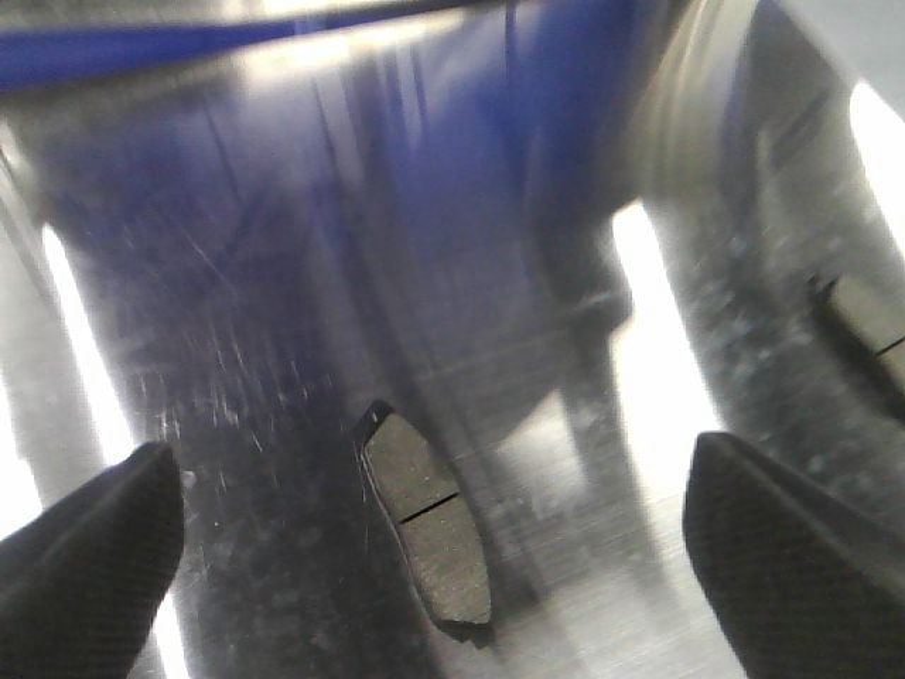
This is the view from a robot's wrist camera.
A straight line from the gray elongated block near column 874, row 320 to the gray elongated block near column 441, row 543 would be 27.5 centimetres long.
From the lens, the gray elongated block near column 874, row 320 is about 39.4 centimetres away.
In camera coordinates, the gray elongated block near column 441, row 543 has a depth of 31.4 centimetres.
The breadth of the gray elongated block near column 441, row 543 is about 3.4 centimetres.
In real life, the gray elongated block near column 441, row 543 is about 9.9 centimetres long.
